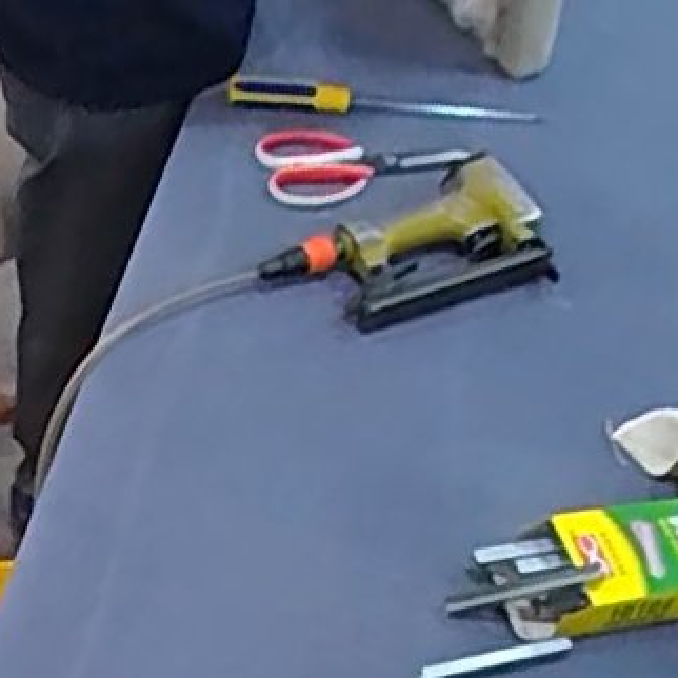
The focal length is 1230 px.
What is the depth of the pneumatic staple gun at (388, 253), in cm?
101.6
